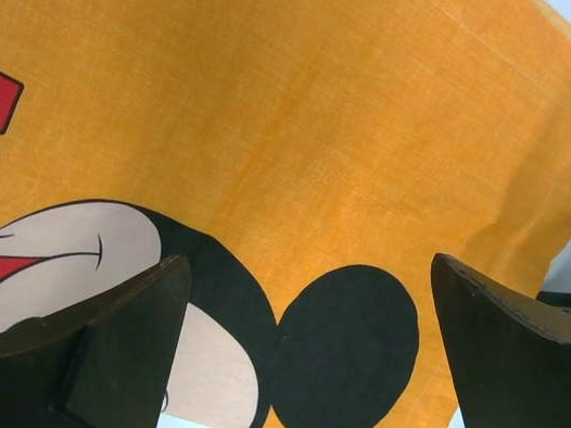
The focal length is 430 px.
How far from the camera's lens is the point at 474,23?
30.8 centimetres

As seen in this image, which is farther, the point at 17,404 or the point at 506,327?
the point at 506,327

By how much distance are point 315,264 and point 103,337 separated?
24.4cm

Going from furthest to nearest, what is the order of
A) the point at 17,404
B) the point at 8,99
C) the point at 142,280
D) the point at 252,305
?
the point at 252,305 > the point at 8,99 > the point at 142,280 > the point at 17,404

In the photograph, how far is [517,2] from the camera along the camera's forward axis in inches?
12.23

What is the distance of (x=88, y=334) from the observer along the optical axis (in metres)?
0.086

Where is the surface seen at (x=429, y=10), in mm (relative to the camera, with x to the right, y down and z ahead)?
(104, -148, 300)

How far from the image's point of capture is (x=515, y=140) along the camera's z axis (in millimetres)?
336

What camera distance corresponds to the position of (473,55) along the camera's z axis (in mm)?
313

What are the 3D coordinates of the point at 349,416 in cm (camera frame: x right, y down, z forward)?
(5.5, 17.6, 36.6)

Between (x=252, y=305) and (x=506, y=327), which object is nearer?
(x=506, y=327)

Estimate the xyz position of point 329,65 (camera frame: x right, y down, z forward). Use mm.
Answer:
(31, -104, 295)

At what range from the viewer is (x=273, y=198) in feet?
1.013

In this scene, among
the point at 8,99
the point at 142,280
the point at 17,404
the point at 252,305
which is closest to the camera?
the point at 17,404

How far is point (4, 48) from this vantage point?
0.848 feet

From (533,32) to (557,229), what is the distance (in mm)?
170

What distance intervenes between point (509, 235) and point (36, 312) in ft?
1.220

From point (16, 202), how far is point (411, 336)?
314 mm

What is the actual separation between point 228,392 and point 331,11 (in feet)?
0.970

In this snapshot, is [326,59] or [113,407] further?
[326,59]

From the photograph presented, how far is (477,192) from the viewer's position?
340 mm

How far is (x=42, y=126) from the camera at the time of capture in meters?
0.272

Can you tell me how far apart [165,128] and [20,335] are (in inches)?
8.56
